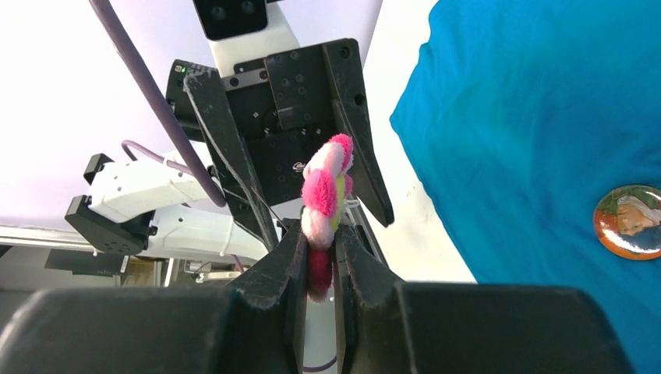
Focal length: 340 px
**quick check: the garment at (526,117) left or right of the tool tip
A. left
B. right**
B

**if the hand moves 1.7 centimeters straight ahead, does it still fall short of the small round orange badge at (627,213)
A. No
B. Yes**
B

**Which direction, left or right, aligns the end effector with the small round orange badge at (627,213)?
A. right
B. left**
A

**Give me the range from the camera to the garment at (526,117).
A. 14.8 centimeters
B. 28.5 centimeters
C. 4.0 centimeters
D. 7.7 centimeters**
B

